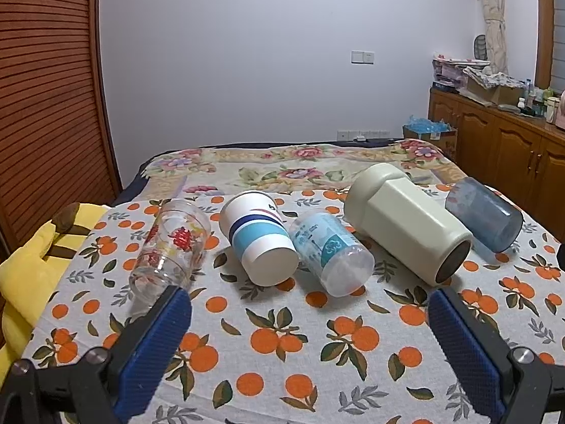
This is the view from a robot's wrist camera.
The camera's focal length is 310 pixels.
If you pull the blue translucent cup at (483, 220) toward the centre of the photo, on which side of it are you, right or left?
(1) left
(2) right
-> 1
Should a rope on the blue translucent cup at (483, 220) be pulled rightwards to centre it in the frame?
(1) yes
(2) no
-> 2
